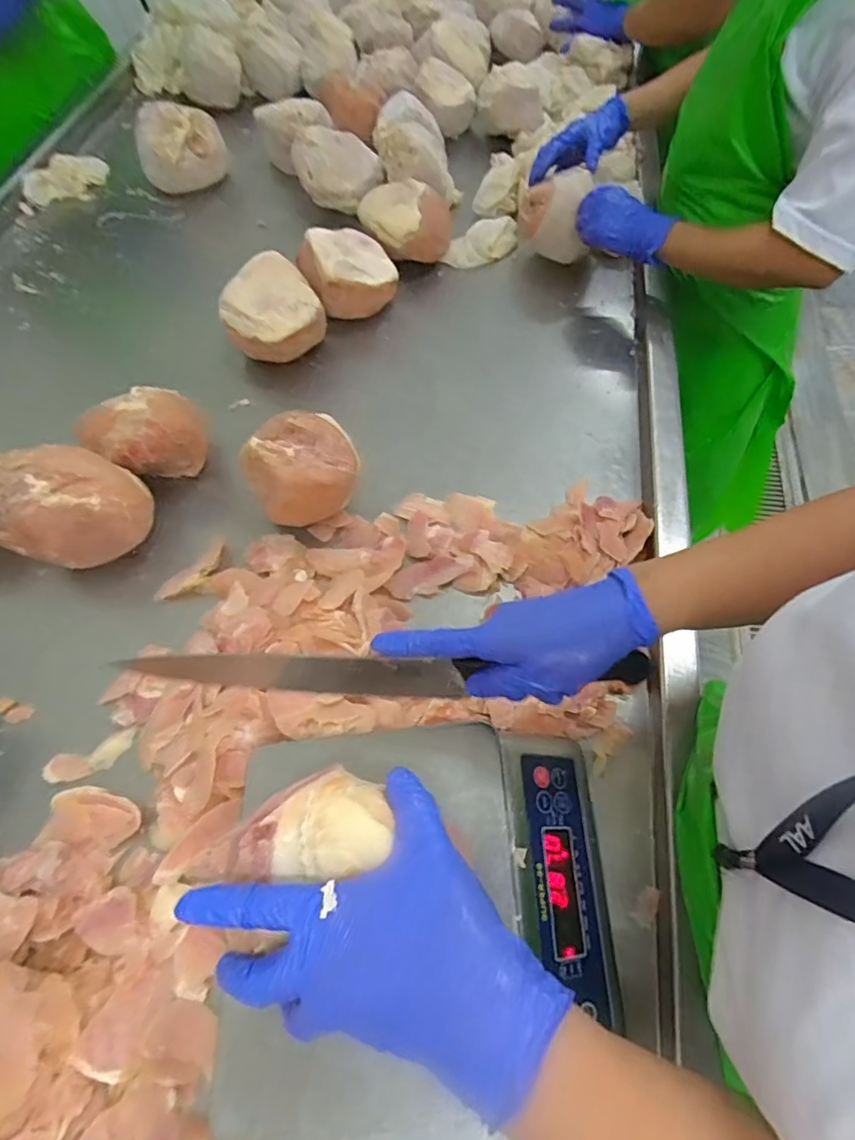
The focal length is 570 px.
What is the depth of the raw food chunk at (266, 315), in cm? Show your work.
Edges: (242, 266), (303, 356)
Physical size across the line of sight ≈ 14.4 cm
Size in the image = √((303 − 242)² + (356 − 266)²) = 109 px
Distance = focal length × physical size / size in the image = 570 × 14.4 / 109 = 75.3 cm
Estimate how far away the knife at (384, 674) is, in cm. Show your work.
Edges: (119, 667), (653, 671)
Physical size across the line of sight ≈ 37.9 cm
Size in the image = √((653 − 119)² + (671 − 667)²) = 534 px
Distance = focal length × physical size / size in the image = 570 × 37.9 / 534 = 40.5 cm
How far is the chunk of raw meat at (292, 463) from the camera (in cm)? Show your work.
Edges: (240, 465), (361, 465)
Physical size across the line of sight ≈ 13.2 cm
Size in the image = 361 − 240 = 121 px
Distance = focal length × physical size / size in the image = 570 × 13.2 / 121 = 62.2 cm
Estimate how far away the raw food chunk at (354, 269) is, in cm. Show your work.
Edges: (300, 270), (398, 270)
Physical size across the line of sight ≈ 13.8 cm
Size in the image = 398 − 300 = 98 px
Distance = focal length × physical size / size in the image = 570 × 13.8 / 98 = 80.3 cm
